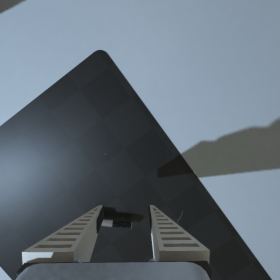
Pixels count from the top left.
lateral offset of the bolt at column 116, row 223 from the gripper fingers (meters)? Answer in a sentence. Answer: The TCP must translate sideways to align with the bolt at column 116, row 223, by 0.015 meters left.
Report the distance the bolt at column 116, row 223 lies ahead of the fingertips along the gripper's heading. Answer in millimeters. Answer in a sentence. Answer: The along-axis distance from the fingertips to the bolt at column 116, row 223 works out to 43 millimeters.
